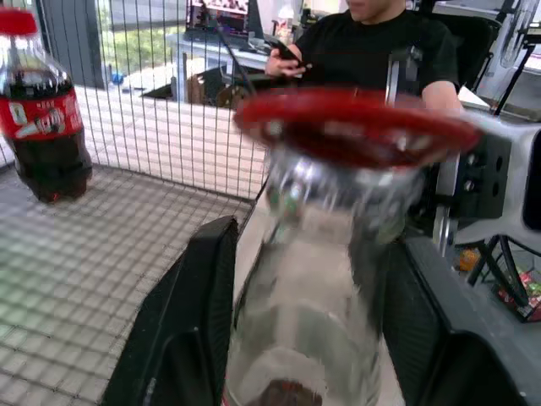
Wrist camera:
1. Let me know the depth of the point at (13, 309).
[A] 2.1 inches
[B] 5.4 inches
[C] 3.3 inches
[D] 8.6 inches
D
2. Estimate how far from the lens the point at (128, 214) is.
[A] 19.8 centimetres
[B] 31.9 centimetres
B
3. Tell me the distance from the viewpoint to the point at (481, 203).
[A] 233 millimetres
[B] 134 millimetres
B
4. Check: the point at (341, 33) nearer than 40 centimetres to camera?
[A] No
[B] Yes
A
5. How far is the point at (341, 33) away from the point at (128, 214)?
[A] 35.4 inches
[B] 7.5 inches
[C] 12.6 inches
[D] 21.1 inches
A
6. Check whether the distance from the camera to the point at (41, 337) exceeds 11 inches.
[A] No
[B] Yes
A
